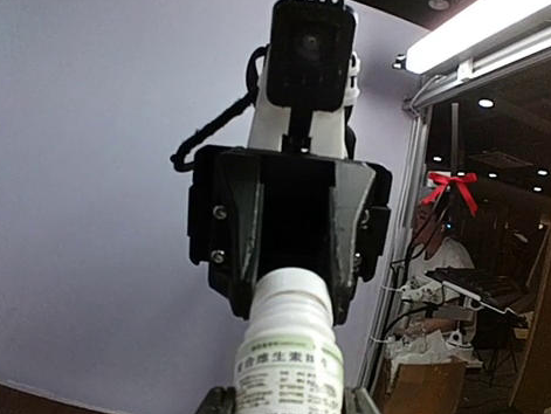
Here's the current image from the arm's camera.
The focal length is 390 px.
### In this image, is the surface at (459, 139) over 40 cm away from the camera?
yes

### Give the depth of the surface at (177, 261) relative to the camera. Measure in cm. Tell me briefly.
Depth: 73.7 cm.

### Calculate the distance from the surface at (343, 152) to the surface at (321, 131). Measure in cm. Tell me briefly.
About 1.8 cm apart.

